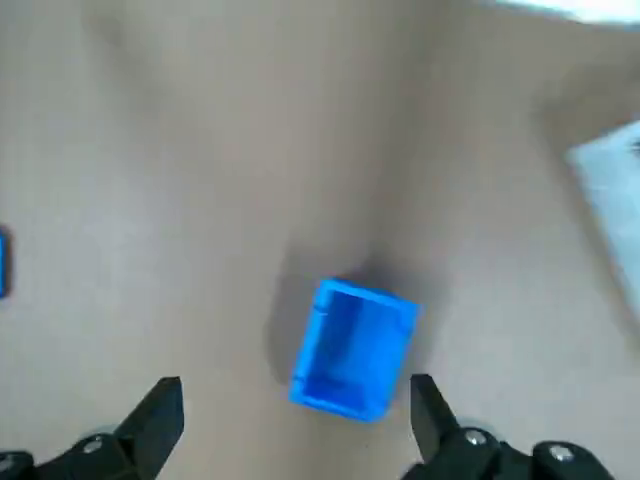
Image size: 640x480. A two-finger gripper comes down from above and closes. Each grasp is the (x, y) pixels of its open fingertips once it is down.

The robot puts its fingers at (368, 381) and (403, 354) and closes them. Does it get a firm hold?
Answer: No

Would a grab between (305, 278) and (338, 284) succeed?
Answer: No

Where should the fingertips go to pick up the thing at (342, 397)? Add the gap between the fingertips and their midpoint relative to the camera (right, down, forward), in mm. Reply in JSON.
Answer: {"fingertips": [[369, 353], [402, 382]], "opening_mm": 54, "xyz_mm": [79, 154, 472]}

